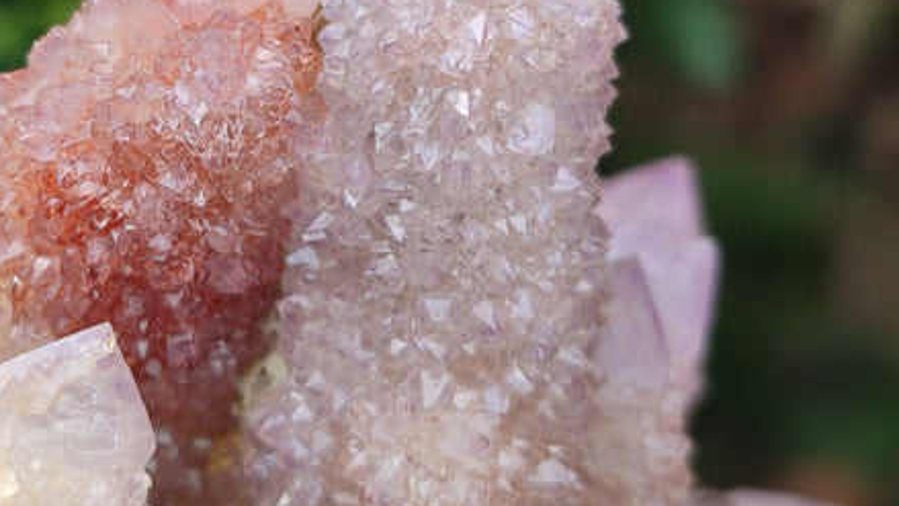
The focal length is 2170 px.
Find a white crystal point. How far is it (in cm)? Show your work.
Position in the image: (668, 257)
Edge pixels: (644, 166), (697, 394)
Size in the image = sqrt((697 - 644)^2 + (394 - 166)^2) = 234 px
True size ≈ 1.8 cm
Depth = focal length * true size / size in the image = 2170 * 1.8 / 234 = 16.7 cm
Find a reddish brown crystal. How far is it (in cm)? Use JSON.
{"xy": [164, 146], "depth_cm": 13.4}
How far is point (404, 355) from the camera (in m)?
0.136
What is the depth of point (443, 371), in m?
0.136
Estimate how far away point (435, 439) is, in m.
0.135
